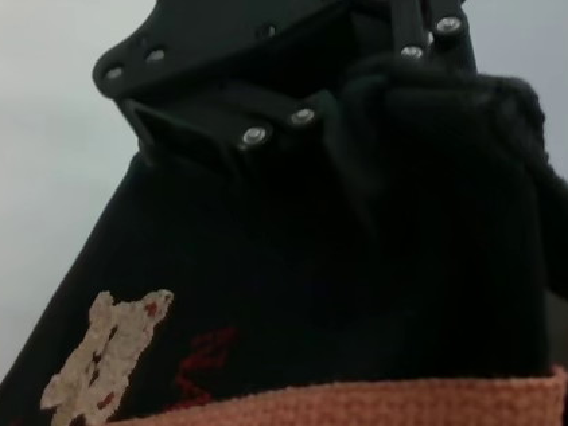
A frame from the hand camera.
> How far back from the lens is the spot at pixel x=202, y=88 in inches? No need to be exact.
6 in
> What is the depth value of the spot at pixel x=14, y=129 in inches? No need to be exact.
21 in
> Which lies at a shorter distance from the camera: the spot at pixel x=31, y=234 or the spot at pixel x=45, y=96?
the spot at pixel x=31, y=234
> What's nearer the camera in this picture, the spot at pixel x=205, y=14 or the spot at pixel x=54, y=120?
the spot at pixel x=205, y=14
> How far apart are the spot at pixel x=54, y=120 and the spot at pixel x=31, y=234 in real space, point to point in inches? No need to be exact.
4 in
> distance camera the spot at pixel x=547, y=125
[inches] No need to be exact.
25 in
> Find the distance between the spot at pixel x=45, y=96 and the spot at pixel x=202, y=88. [inches] No need to be exact.
17 in
